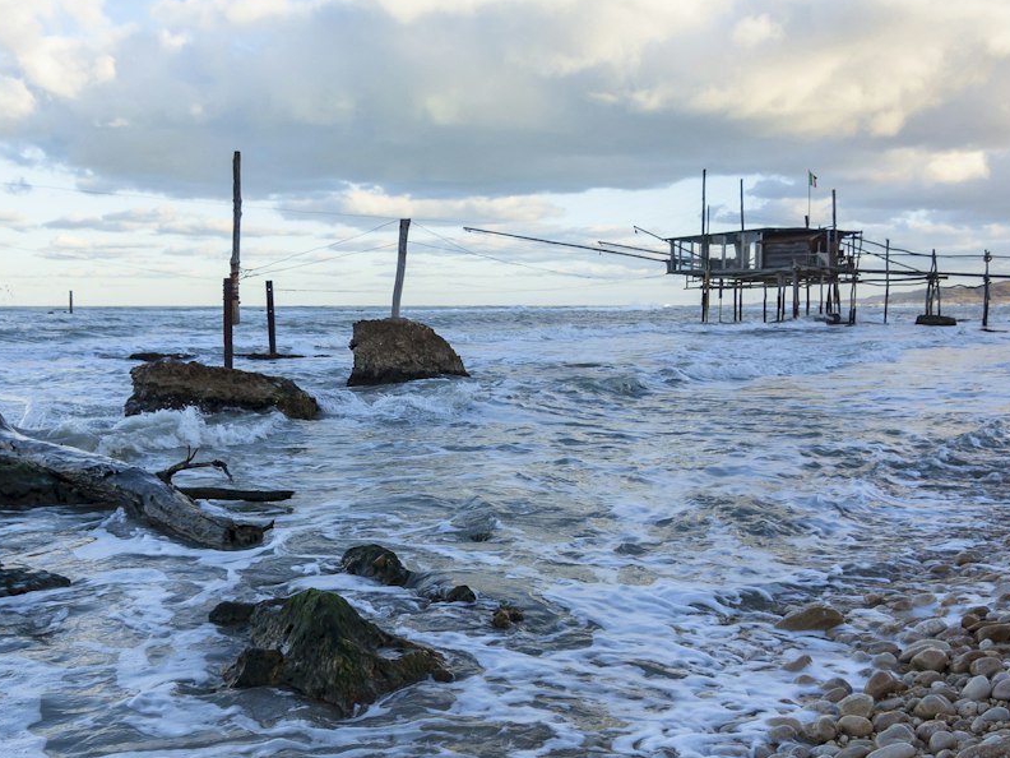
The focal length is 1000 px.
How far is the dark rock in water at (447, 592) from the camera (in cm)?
641.4
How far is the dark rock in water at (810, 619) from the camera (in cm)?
580.1
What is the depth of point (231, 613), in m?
5.988
